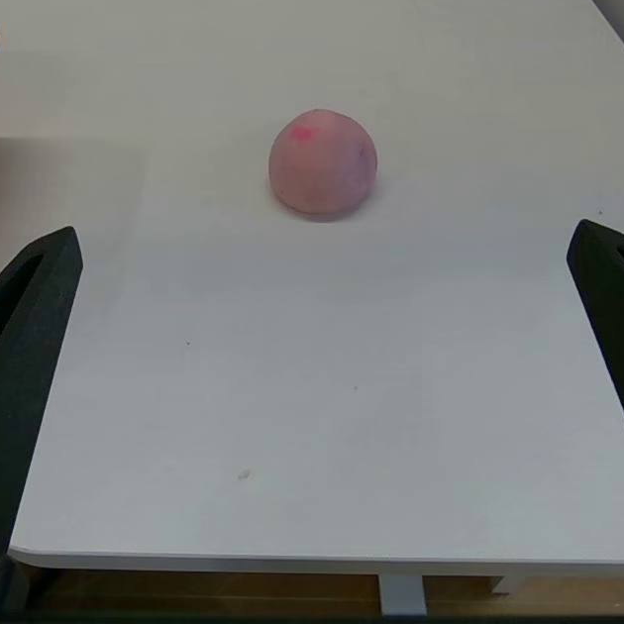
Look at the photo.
<question>Planning a pinch grasp: is the peach narrower than the 2.4 cm finger gap?</question>
<answer>Nope.</answer>
